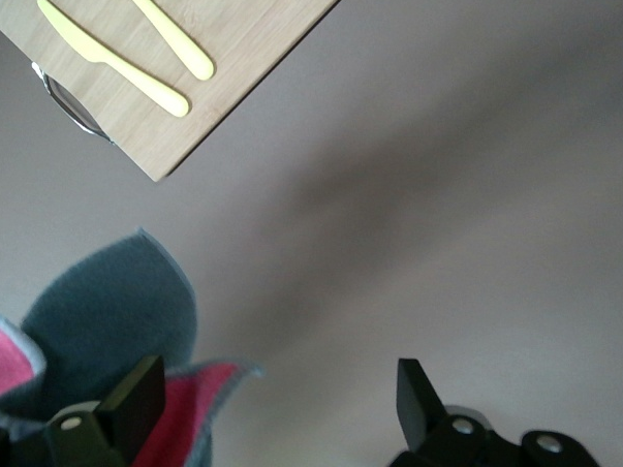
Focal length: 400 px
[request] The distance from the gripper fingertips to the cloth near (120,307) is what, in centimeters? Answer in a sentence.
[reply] Measured at the fingertips, my distance to the cloth is 8.3 cm.
